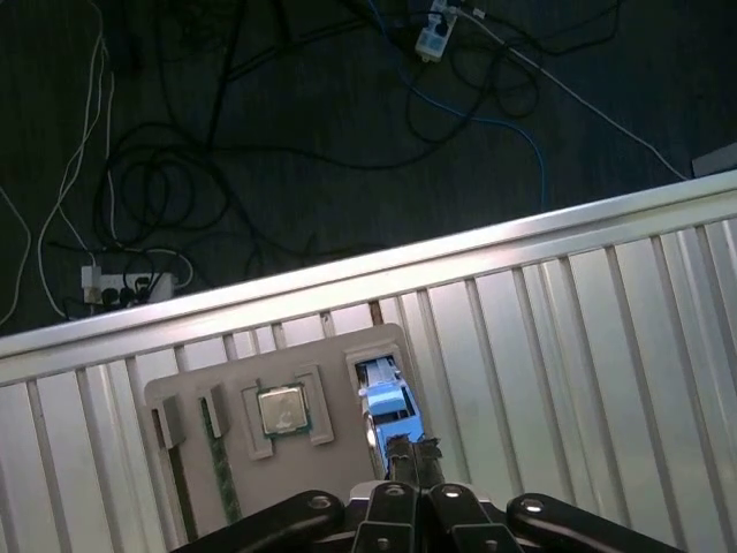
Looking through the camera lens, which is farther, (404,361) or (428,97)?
(428,97)

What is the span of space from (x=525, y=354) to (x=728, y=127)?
1323 mm

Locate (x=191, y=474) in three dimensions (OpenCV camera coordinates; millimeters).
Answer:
(-136, 148, 348)

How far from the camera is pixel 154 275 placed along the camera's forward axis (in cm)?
117.1

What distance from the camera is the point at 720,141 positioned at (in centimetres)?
124.1

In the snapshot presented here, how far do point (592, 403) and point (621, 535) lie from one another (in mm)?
298

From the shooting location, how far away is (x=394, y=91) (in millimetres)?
1215

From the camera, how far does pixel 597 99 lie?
1.234 m

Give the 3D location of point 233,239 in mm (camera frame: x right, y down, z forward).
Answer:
(-353, -113, 1191)

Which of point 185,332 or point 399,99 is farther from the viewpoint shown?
point 399,99

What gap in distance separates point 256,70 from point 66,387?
3.502 feet

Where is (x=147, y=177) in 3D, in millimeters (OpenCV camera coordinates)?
(-582, -275, 1195)

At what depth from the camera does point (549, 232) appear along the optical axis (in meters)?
0.372

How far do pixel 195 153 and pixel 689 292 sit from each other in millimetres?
1150

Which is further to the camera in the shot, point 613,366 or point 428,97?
point 428,97

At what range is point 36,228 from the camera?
1193 mm

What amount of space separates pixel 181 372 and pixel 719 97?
1540mm

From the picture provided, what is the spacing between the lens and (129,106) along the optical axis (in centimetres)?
119.9

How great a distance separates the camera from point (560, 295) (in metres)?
0.369

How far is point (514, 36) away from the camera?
123.1cm

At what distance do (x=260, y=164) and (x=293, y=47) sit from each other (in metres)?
0.325
